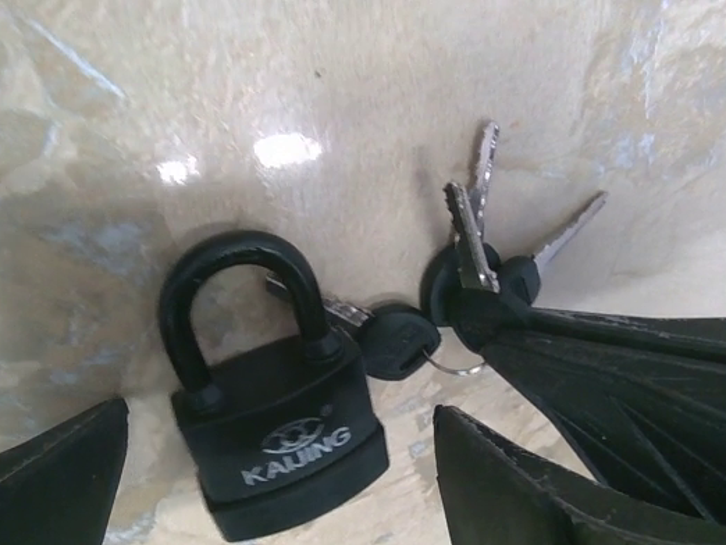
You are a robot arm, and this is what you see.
Comparing how far the key at column 397, row 337 and the shackle are from the camera, the nearer is the shackle.
The true width of the padlock is 2.1 in.
The padlock lies at roughly 5.5 in from the camera.
